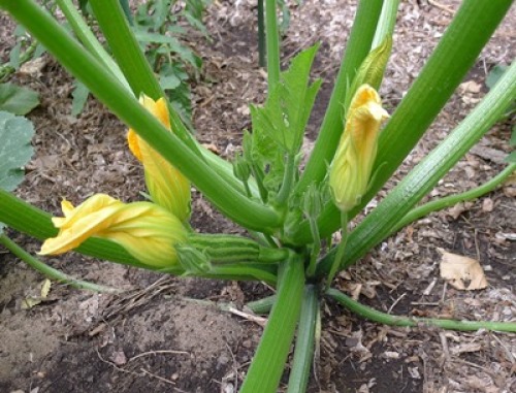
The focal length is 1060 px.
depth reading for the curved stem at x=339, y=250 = 815 mm.
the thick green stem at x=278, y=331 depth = 773 mm.
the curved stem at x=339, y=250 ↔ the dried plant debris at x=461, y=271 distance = 182 mm.
